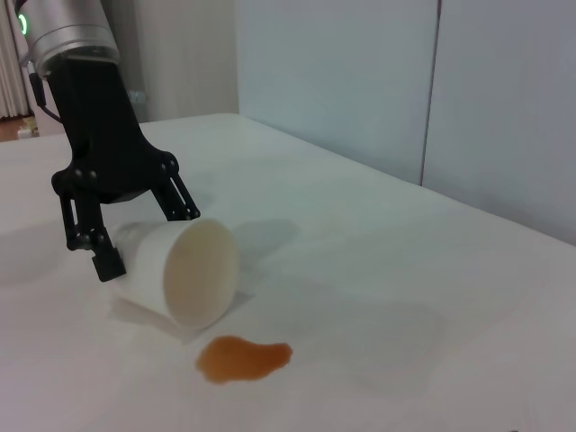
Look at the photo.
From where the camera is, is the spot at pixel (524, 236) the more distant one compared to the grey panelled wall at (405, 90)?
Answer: no
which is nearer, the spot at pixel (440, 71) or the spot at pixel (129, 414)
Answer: the spot at pixel (129, 414)
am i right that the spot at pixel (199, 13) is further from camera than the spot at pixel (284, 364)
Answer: yes
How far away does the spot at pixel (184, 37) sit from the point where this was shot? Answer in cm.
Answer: 133.9 cm
